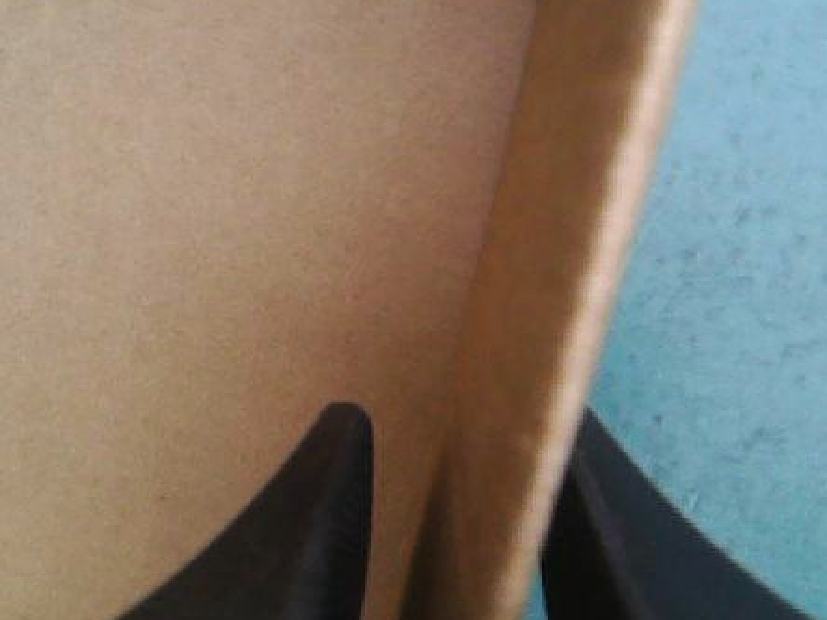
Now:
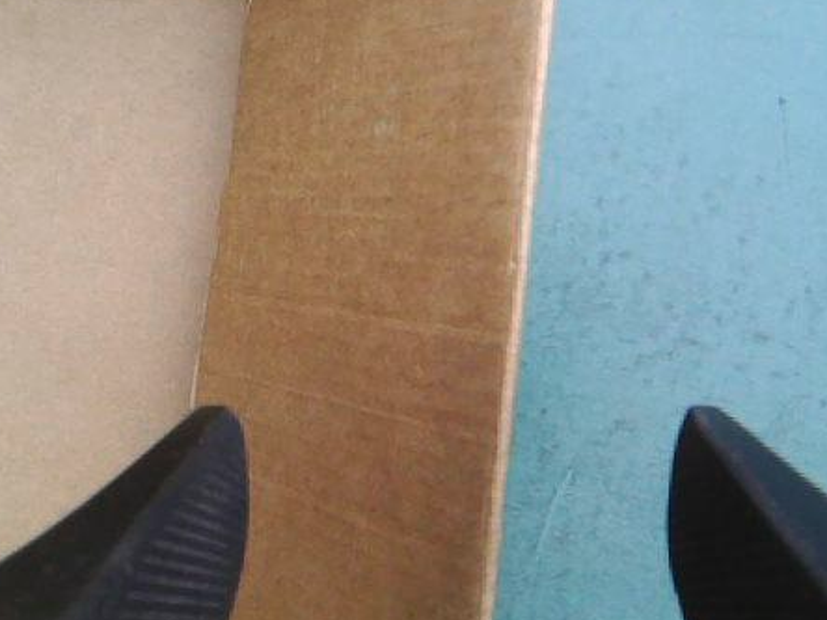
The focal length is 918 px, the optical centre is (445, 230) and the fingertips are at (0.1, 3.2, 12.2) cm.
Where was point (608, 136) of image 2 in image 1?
[748, 49]
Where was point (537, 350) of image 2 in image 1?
[647, 341]
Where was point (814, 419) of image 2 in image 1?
out of view
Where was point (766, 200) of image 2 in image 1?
out of view
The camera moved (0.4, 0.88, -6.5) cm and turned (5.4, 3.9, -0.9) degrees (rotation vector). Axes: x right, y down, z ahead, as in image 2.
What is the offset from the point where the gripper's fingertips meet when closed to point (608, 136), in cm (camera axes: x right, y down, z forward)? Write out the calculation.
In image 1: (748, 49)
Lens distortion: small
Without the rotation = (748, 49) rotated by (-5.4, -3.9, 0.9) degrees = (679, 144)
Disparity in x = 679 - 608 = 71 px
Pixels from centre = 679 - 445 = 234 px
Depth = (focal length × move right - pixels from centre × move ahead) / disparity = (918 × 0.4 - 234 × (-6.5)) / 71 = (367.2 - (-1521)) / 71 = 1888.2 / 71 = 26.6 cm
Right of the camera = (x - centre x) × depth / focal length = (608 - 445) × 26.6 / 918 = 4.7 cm
Down from the camera = (y - centre y) × depth / focal length = (136 - 230) × 26.6 / 918 = -2.7 cm
From the fingertips = (right, down, depth) - fingertips = (4.7, -2.7, 26.6) - (0.1, 3.2, 12.2) = (4.6, -5.9, 14.4) cm
Is that point where the fingertips would close? no
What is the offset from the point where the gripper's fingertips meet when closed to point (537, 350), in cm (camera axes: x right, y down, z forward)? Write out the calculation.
In image 1: (647, 341)
Lens distortion: small
Without the rotation = (647, 341) rotated by (-5.4, -3.9, 0.9) degrees = (583, 431)
Disparity in y = 431 - 350 = 81 px
Pixels from centre = 431 - 230 = 201 px
Depth = (focal length × move down - pixels from centre × move ahead) / disparity = (918 × 0.88 - 201 × (-6.5)) / 81 = (807.84 - (-1306.5)) / 81 = 2114.34 / 81 = 26.1 cm
Right of the camera = (x - centre x) × depth / focal length = (537 - 445) × 26.1 / 918 = 2.6 cm
Down from the camera = (y - centre y) × depth / focal length = (350 - 230) × 26.1 / 918 = 3.4 cm
From the fingertips = (right, down, depth) - fingertips = (2.6, 3.4, 26.1) - (0.1, 3.2, 12.2) = (2.5, 0.2, 13.9) cm
Is that point where the fingertips would close? no
